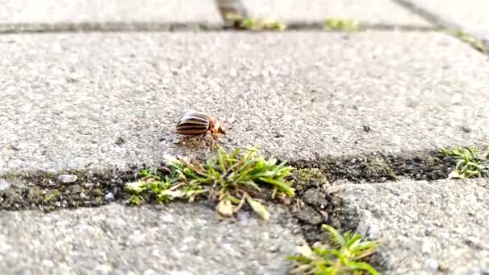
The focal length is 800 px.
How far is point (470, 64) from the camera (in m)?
0.230
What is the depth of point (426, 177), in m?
0.176
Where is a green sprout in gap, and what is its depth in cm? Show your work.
Pixel: (217, 182)
Edges: (127, 183), (289, 182)
Apparent size = sqrt((289 - 127)^2 + (183 - 182)^2) = 162 px
True size ≈ 3.4 cm
Distance = focal length * true size / apparent size = 800 * 3.4 / 162 = 16.8 cm
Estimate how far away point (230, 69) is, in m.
0.220
